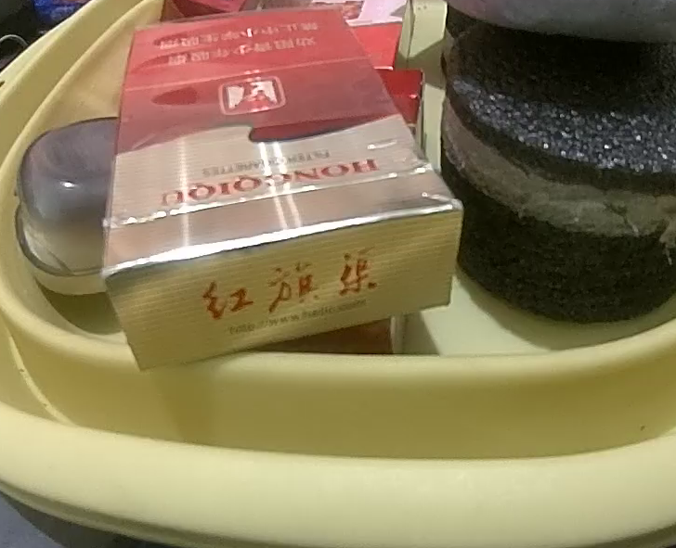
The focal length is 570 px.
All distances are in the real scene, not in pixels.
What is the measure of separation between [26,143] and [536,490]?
15.9 centimetres

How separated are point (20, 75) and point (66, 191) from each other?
81mm

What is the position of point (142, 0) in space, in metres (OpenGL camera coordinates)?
(-0.081, 0.108, -0.199)

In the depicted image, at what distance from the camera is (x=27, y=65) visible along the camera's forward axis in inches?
6.51

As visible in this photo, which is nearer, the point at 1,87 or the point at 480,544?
the point at 480,544

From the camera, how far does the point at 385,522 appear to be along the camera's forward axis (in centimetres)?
6.1

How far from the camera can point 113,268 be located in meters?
0.073

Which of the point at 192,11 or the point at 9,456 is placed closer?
the point at 9,456

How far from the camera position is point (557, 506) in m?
0.056

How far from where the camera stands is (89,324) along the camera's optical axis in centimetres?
12.7

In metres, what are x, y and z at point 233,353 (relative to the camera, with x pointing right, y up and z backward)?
(-0.016, -0.011, -0.083)

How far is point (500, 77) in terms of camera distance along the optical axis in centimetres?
9.8

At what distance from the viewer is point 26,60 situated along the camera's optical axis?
0.169 metres

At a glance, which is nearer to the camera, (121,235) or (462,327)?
(121,235)

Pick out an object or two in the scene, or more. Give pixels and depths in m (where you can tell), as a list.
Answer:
- rounded grey case (61, 182): 0.118 m
- glossy red-and-gold cigarette carton (270, 203)

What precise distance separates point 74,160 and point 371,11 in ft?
0.364

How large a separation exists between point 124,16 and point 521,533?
0.692ft

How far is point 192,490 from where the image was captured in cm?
6.8
